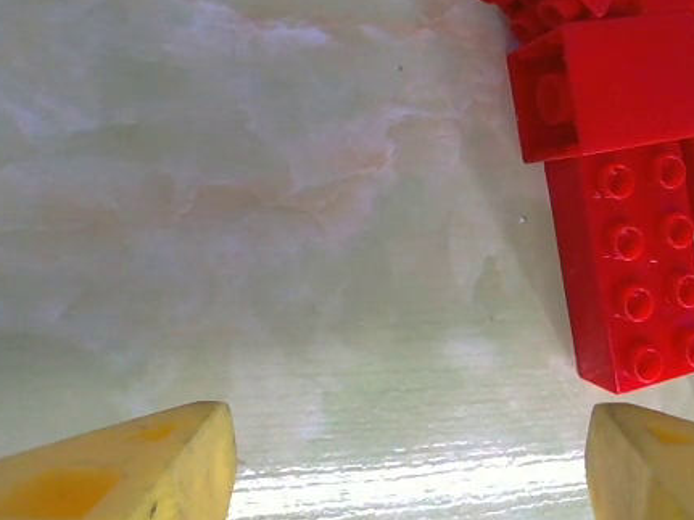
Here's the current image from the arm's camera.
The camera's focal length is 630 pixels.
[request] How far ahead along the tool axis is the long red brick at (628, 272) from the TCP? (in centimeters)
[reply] 6.7
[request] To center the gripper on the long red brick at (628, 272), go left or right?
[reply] right
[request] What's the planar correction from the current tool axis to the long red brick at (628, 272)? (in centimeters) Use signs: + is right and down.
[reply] [5.7, 2.5]
